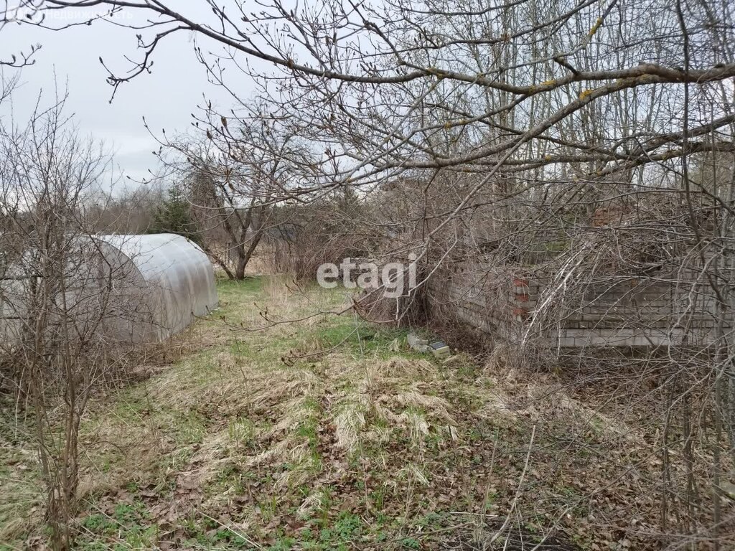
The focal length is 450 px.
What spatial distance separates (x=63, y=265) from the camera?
367 centimetres

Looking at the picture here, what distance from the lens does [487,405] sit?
17.1 feet

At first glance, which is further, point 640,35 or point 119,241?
point 119,241

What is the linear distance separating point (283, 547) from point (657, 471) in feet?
10.4

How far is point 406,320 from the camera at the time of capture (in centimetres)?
869

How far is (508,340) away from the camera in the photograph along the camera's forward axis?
5.67m

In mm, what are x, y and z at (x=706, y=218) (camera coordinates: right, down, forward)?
(2139, -360, 2844)

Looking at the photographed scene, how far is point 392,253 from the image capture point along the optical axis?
108 inches

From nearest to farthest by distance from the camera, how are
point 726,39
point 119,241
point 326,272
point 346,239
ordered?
1. point 726,39
2. point 119,241
3. point 346,239
4. point 326,272

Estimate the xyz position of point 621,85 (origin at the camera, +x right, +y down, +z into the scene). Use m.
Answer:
(1.54, -1.15, 2.73)

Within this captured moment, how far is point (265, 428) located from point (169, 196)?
682 inches

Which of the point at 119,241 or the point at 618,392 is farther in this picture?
the point at 119,241

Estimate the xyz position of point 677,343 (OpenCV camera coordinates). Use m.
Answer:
(1.88, 0.41, 2.74)

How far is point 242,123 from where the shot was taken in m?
2.84

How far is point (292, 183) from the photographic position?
2.80m

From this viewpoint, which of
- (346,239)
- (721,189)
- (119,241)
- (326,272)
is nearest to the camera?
(721,189)

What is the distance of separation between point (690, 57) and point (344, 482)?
3832 millimetres

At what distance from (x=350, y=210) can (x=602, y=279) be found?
4.63 m

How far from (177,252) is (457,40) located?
26.7 feet

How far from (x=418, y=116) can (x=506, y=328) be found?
3.84 meters

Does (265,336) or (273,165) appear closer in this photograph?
(273,165)

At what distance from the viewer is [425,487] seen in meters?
3.72

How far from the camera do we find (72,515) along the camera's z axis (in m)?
3.26
